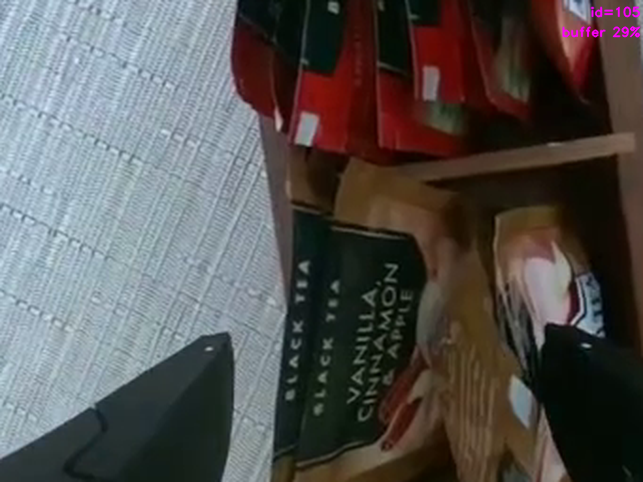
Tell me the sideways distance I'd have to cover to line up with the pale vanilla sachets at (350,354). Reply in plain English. The side offset from the fingertips to the pale vanilla sachets at (350,354) works out to 0.6 centimetres left.
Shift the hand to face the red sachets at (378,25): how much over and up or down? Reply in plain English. Lining the jaws up with the red sachets at (378,25) requires a translation of 0.2 centimetres left and 5.4 centimetres up.
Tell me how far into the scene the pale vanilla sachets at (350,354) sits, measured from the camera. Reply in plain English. From the viewpoint of this photo, the pale vanilla sachets at (350,354) is 10.7 centimetres away.
